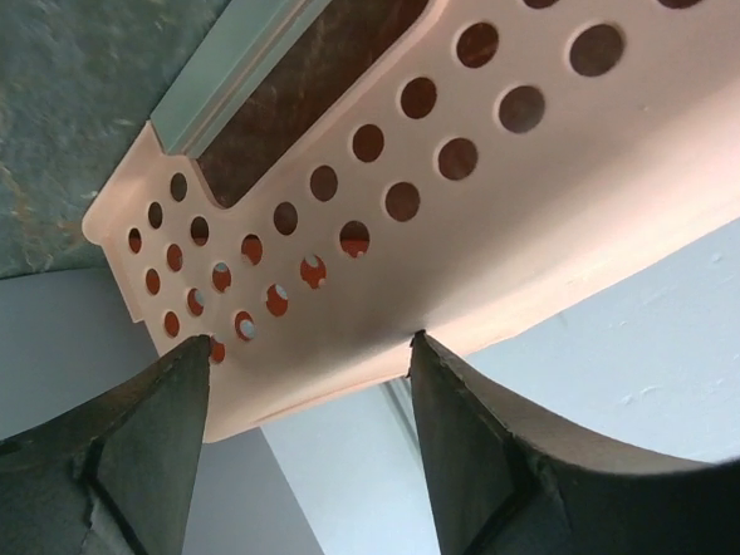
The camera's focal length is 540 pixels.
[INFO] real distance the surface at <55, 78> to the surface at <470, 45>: 3.7 in
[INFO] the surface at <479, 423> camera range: 3.5 in
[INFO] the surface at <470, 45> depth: 4.7 in
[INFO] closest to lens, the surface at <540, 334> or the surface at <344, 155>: The surface at <344, 155>
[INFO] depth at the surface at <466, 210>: 4.9 in
